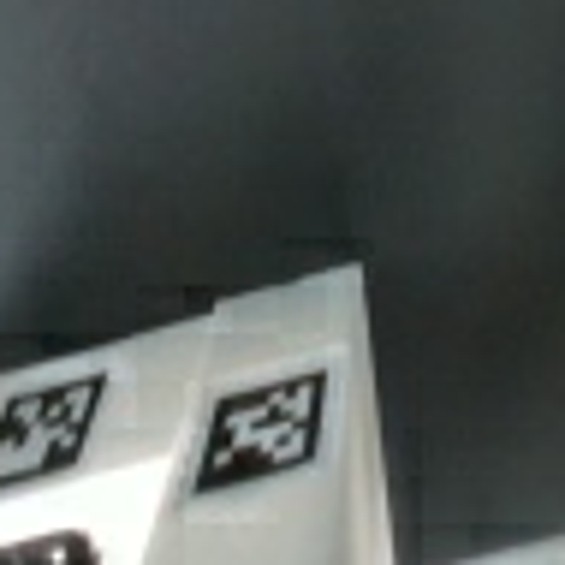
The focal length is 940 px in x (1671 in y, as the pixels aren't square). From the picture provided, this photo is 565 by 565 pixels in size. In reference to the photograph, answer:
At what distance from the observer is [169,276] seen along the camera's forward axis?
197mm

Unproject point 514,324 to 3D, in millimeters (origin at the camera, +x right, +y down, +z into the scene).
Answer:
(47, 5, 190)

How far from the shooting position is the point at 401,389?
19.6cm

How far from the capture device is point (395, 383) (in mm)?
196

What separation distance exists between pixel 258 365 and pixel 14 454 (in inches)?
1.78

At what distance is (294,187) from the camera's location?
0.190m

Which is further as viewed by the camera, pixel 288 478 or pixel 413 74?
pixel 413 74

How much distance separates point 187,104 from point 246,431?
0.144ft

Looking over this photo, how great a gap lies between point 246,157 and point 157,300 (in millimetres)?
25

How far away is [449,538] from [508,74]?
5.9cm

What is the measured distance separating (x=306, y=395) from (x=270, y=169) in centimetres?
3.4

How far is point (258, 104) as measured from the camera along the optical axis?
187 mm

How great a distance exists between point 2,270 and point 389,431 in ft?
0.262

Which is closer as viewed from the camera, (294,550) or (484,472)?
(294,550)

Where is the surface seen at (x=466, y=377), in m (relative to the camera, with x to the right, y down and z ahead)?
(0.038, 0.011, 0.194)

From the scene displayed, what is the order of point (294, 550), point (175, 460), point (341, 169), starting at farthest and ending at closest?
point (341, 169) > point (175, 460) > point (294, 550)

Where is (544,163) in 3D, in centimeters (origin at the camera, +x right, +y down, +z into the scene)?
(5.2, -1.3, 18.3)

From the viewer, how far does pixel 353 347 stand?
177 mm

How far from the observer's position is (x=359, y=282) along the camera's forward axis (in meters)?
0.189

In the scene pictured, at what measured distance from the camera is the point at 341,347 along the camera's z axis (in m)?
0.173

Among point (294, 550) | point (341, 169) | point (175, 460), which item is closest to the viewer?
point (294, 550)

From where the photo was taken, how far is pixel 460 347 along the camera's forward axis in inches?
7.58

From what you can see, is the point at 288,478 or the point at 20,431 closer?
the point at 288,478
